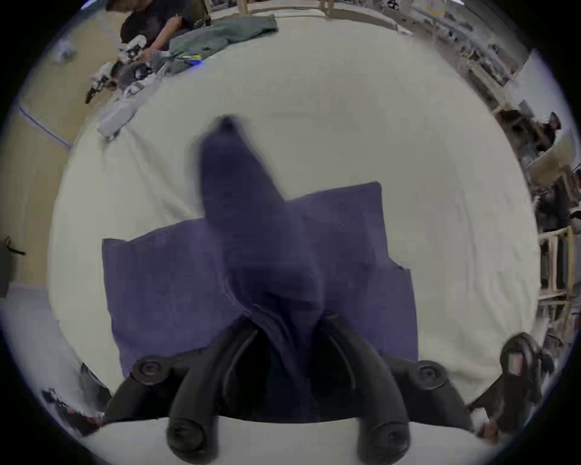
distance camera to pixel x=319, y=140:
159 millimetres.
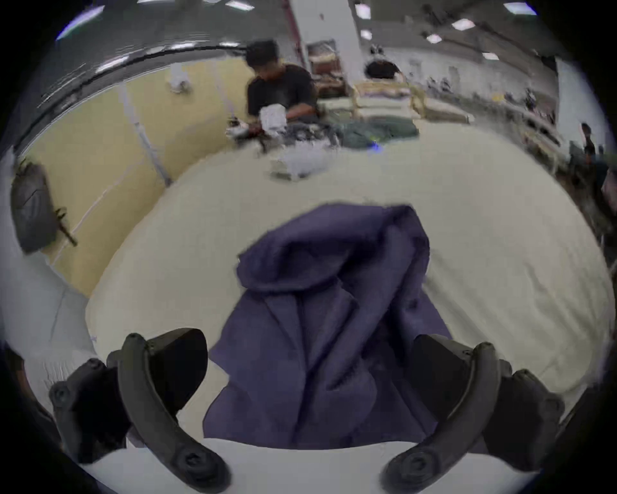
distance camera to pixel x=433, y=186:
295 millimetres.
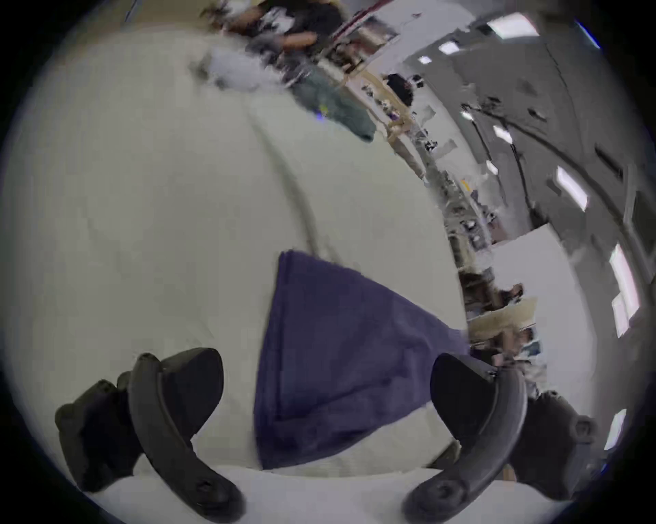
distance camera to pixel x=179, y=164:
160 millimetres.
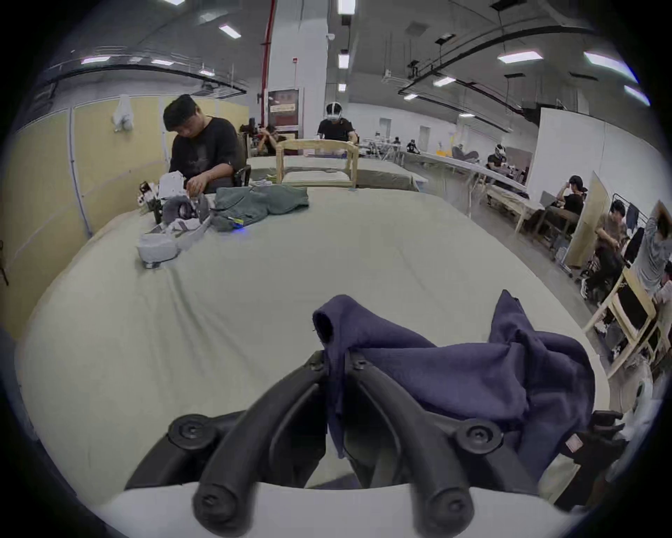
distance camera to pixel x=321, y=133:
2540 millimetres.
